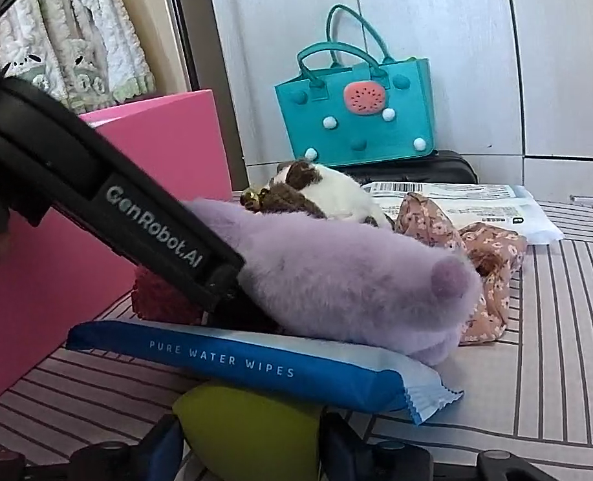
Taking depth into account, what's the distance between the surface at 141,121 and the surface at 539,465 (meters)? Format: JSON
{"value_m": 0.296}
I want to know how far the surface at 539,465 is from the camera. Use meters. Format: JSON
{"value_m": 0.140}
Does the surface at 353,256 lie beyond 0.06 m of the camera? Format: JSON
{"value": true}
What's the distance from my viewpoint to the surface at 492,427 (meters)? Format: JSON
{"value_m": 0.161}
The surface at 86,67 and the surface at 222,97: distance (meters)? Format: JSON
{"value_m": 0.368}
